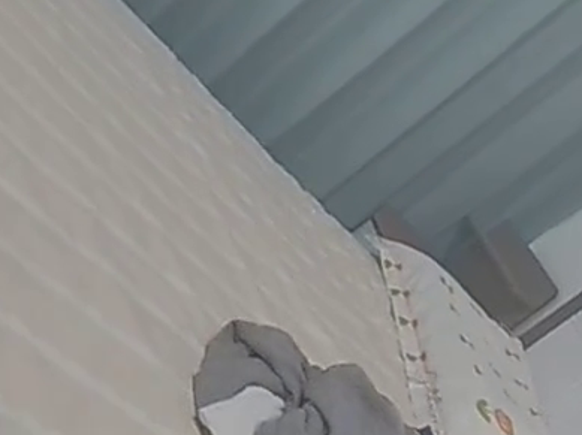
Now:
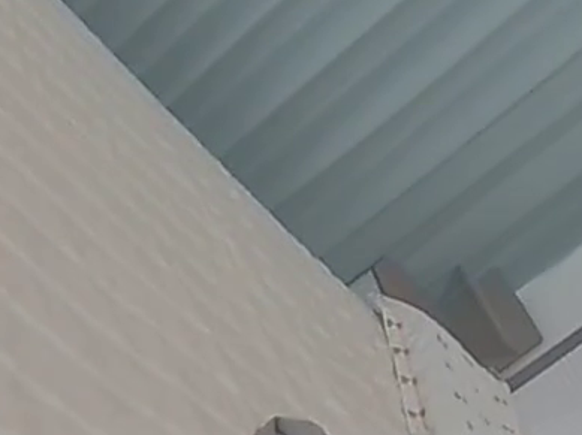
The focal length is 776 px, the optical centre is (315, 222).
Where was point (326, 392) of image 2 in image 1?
[307, 316]
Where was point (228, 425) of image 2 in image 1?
[173, 326]
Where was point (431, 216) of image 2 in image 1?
[435, 158]
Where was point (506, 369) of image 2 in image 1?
[519, 325]
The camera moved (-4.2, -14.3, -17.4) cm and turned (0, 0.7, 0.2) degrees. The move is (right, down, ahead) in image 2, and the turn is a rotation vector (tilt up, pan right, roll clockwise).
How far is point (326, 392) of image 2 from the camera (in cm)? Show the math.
Match in image 1: (307, 316)
Lens distortion: small
Corrected for the turn = (307, 316) rotated by (0, -0.7, -0.2) degrees = (298, 316)
Parallax in y = 316 − 392 = -76 px
Pixels from centre = 316 − 222 = 94 px
Depth = (focal length × move down − pixels from centre × move ahead) / parallax = (776 × (-14.3) − 94 × (-17.4)) / (-76) = (-11096.8 − (-1635.6)) / (-76) = -9461.2 / (-76) = 124.5 cm
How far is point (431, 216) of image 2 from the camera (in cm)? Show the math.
Match in image 1: (435, 158)
Lens distortion: small
Corrected for the turn = (435, 158) rotated by (0, -0.7, -0.2) degrees = (425, 158)
Parallax in y = 158 − 216 = -58 px
Pixels from centre = 158 − 222 = -64 px
Depth = (focal length × move down − pixels from centre × move ahead) / parallax = (776 × (-14.3) − (-64) × (-17.4)) / (-58) = (-11096.8 − 1113.6) / (-58) = -12210.4 / (-58) = 210.5 cm
